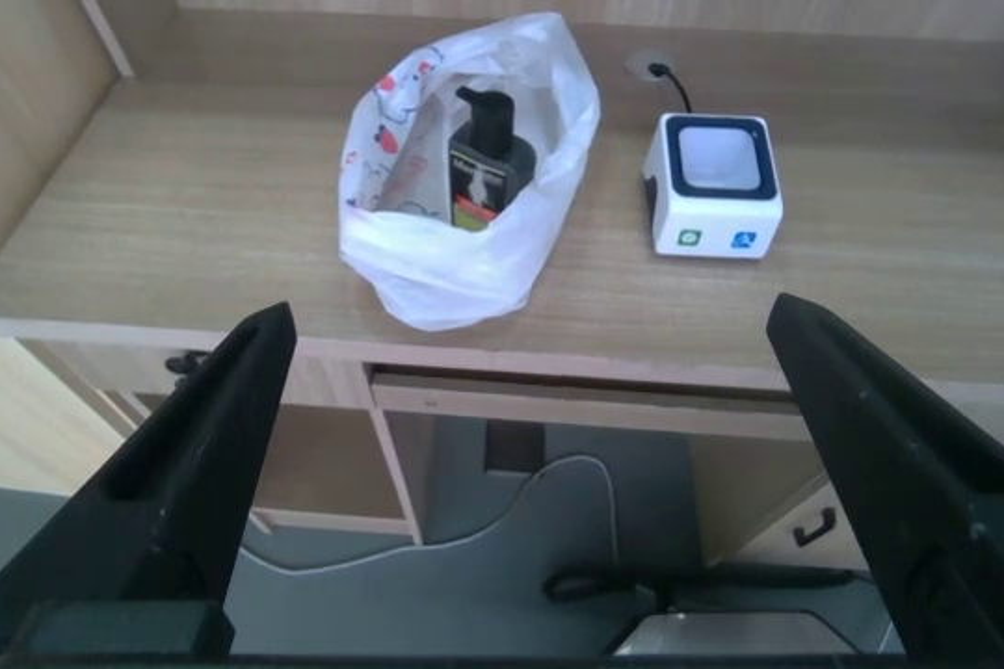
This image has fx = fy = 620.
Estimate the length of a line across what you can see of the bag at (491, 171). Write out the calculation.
Physical size ≈ 19.2 cm
Edges: (347, 130), (574, 196)
Apparent size = sqrt((574 - 347)^2 + (196 - 130)^2) = 236 px
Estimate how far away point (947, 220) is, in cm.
55.9
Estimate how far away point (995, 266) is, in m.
0.530
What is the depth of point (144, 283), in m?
0.513
